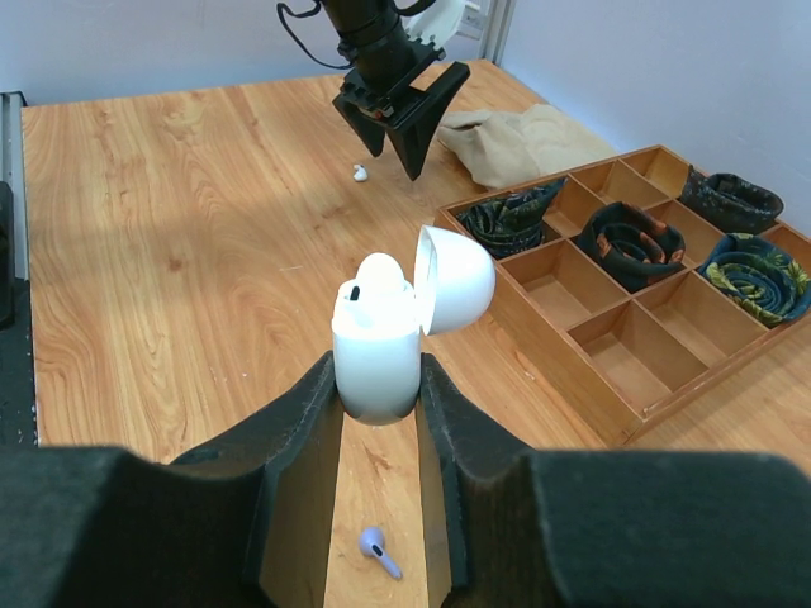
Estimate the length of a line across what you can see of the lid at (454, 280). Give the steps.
Physical size ≈ 2.4 cm
Opposite edges: (454, 232), (454, 329)
Size in pixels = 329 - 232 = 97 px
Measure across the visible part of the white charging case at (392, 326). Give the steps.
Physical size ≈ 4.8 cm
Opposite edges: (341, 396), (460, 235)
Size in pixels = sqrt((460 - 341)^2 + (396 - 235)^2) = 200 px
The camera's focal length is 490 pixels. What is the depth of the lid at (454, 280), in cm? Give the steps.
Distance = focal length * physical size / size in pixels = 490 * 2.4 / 97 = 12.1 cm
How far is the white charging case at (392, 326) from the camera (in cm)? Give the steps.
Distance = focal length * physical size / size in pixels = 490 * 4.8 / 200 = 11.8 cm
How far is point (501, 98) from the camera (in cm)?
77.1
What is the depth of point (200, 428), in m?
0.348
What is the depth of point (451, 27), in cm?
47.4
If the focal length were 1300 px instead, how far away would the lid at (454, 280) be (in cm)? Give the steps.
Distance = focal length * physical size / size in pixels = 1300 * 2.4 / 97 = 32.2 cm
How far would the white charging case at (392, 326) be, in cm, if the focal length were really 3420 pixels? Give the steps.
Distance = focal length * physical size / size in pixels = 3420 * 4.8 / 200 = 82.1 cm
